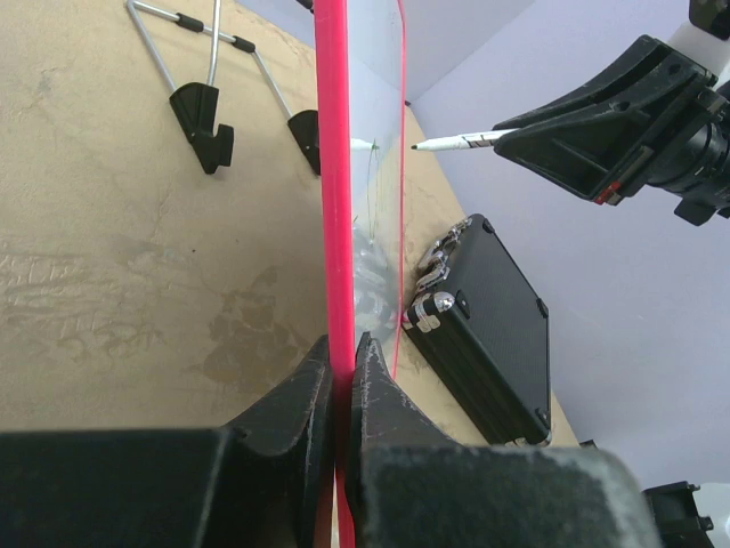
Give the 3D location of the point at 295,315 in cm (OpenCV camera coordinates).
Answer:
(-6.0, 3.0, 35.1)

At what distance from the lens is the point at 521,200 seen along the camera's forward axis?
32.03 inches

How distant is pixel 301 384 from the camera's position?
10.7cm

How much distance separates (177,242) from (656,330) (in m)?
0.72

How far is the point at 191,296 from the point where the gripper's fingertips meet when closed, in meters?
0.17

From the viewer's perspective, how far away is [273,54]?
53.8 cm

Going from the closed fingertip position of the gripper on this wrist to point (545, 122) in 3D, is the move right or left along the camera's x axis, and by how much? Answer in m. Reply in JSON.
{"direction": "right", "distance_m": 0.123}

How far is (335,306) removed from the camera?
4.18 inches

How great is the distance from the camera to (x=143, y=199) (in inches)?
11.44

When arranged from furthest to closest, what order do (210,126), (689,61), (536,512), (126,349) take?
1. (210,126)
2. (689,61)
3. (126,349)
4. (536,512)

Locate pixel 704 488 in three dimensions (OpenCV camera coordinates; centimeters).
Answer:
(33.4, 21.1, 44.2)

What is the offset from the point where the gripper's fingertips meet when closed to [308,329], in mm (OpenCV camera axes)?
(-43, 17, 206)

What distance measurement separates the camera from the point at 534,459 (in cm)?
3.4

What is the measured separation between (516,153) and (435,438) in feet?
0.87

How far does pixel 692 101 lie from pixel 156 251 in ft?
1.14

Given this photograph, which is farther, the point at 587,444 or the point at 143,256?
the point at 587,444

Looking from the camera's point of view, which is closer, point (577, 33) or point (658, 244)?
point (658, 244)

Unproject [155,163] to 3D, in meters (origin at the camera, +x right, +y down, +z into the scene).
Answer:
(-0.154, -0.081, 0.313)

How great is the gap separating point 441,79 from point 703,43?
0.67 metres

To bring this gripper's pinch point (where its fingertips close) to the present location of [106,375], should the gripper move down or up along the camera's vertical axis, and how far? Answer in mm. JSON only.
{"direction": "down", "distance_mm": 25}

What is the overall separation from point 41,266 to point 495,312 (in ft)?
1.42

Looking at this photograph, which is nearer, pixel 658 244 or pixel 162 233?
pixel 162 233

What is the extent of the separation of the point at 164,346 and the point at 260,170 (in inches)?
8.04

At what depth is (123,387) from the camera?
0.744 feet

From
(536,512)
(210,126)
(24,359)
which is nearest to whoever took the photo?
(536,512)

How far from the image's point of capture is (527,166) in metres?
0.31

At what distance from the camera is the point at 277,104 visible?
48.8cm
